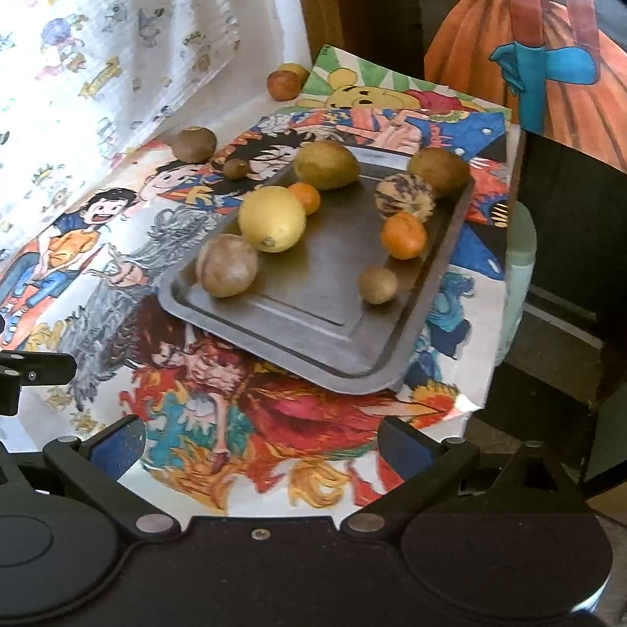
Tallying items from right to left across the image, does the yellowish fruit at (271,218) get tallied before the small orange at (402,236)?
no
From the camera's perspective, is 'to the left of the small round fruit at (226,264)' a wrong description of where the small orange at (402,236) is?
yes
To reach the yellow-green fruit at (325,164) starting at the small round fruit at (226,264), which would be the wrong way to move in the image, left or right?
left
